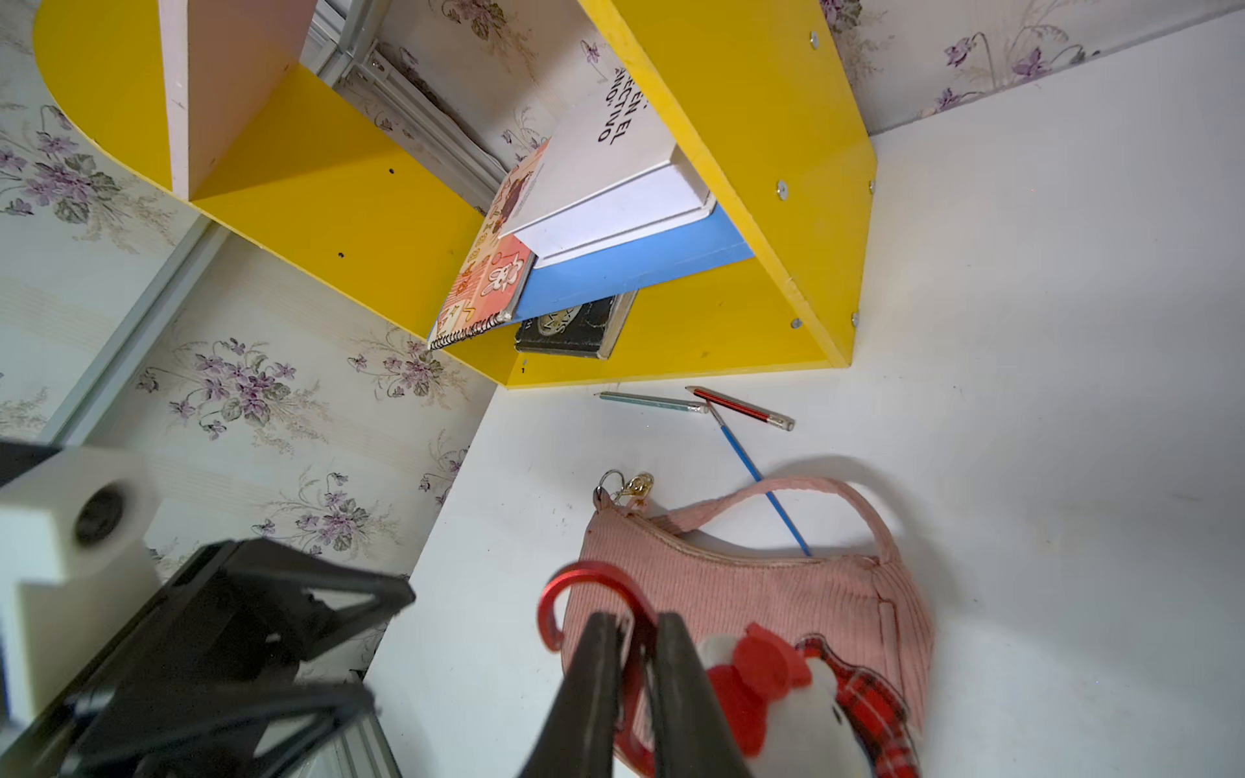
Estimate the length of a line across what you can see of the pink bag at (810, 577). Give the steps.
Actual size: about 24.8 cm
Edge pixels: (596, 493), (932, 626)
Size in the image = sqrt((932 - 596)^2 + (626 - 493)^2) = 361 px
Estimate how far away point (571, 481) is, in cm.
49.1
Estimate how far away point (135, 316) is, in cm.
46.4
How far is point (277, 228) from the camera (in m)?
0.482
